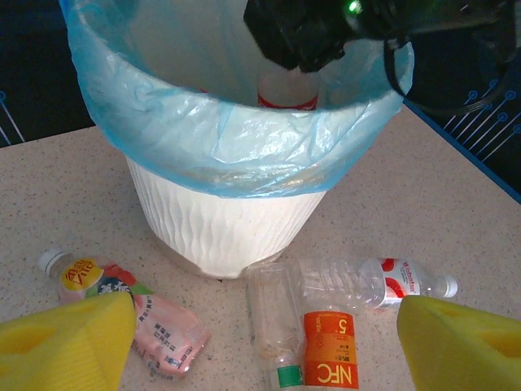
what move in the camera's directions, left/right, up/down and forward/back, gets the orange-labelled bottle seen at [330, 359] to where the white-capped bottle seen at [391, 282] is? Right by 9.0 centimetres, up by 6.5 centimetres, forward by 6.2 centimetres.
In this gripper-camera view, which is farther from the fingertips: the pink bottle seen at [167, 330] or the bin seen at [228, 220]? The pink bottle.
